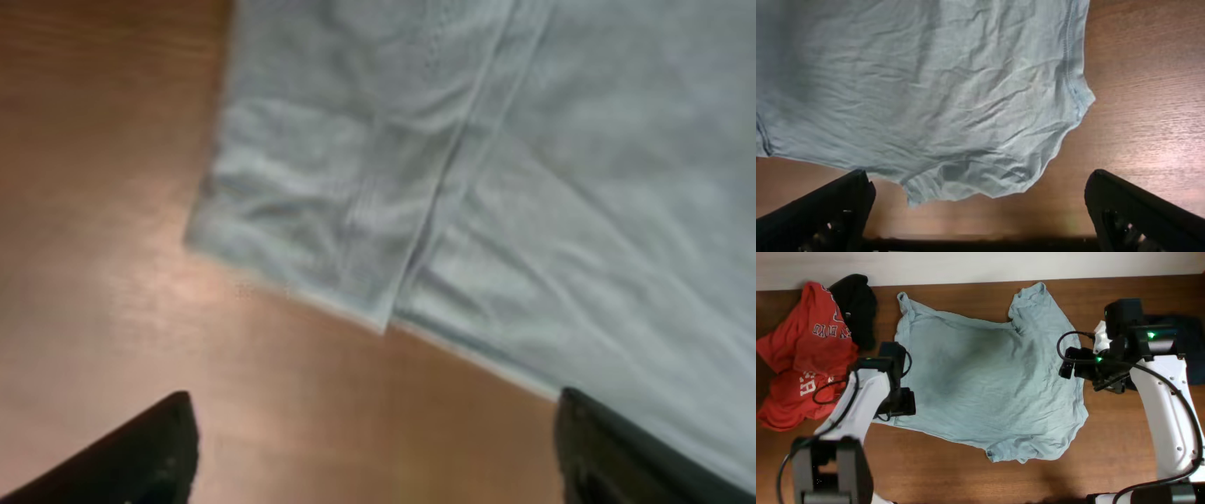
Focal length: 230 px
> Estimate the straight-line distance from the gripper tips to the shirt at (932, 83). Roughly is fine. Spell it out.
twenty-four centimetres
